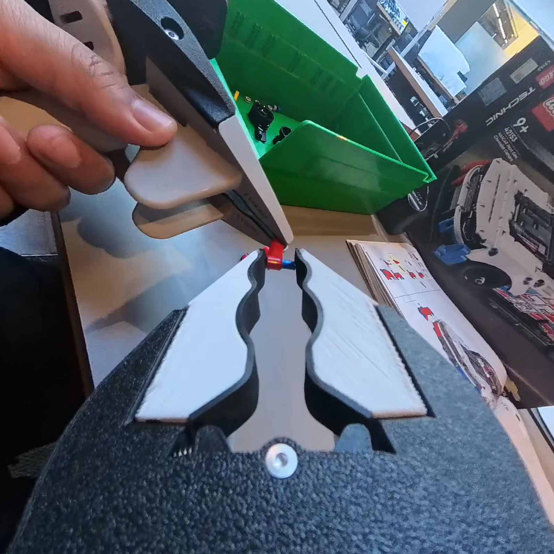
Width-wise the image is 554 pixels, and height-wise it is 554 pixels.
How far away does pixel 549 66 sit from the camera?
1.162 ft

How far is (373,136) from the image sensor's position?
1.457 ft

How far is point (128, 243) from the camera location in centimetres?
19.2

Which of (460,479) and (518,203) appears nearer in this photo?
(460,479)

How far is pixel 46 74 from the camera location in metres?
0.10

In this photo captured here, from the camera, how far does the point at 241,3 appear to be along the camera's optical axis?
29.9 cm

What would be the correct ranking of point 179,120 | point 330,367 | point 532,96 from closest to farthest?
1. point 330,367
2. point 179,120
3. point 532,96

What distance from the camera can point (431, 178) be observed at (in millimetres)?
389

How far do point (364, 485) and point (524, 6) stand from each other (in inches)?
291.33

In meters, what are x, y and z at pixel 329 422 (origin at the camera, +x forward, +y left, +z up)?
(0.072, -0.014, -0.038)

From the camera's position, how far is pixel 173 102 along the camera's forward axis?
5.08 inches

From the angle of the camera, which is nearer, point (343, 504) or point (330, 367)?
point (343, 504)

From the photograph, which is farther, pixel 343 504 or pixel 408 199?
pixel 408 199

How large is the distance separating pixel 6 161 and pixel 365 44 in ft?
16.50

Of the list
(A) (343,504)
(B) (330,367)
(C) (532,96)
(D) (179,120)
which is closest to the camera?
(A) (343,504)

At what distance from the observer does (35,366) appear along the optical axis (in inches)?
9.49

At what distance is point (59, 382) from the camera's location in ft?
0.85

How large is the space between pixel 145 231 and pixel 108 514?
0.394ft

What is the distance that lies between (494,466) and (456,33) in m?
6.43

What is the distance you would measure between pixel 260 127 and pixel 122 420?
0.37 m

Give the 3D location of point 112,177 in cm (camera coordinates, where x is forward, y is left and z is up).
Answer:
(13.7, 7.8, 4.8)

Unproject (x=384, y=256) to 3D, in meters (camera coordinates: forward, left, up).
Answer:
(0.384, -0.150, 0.028)

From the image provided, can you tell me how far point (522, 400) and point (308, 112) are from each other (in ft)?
1.79
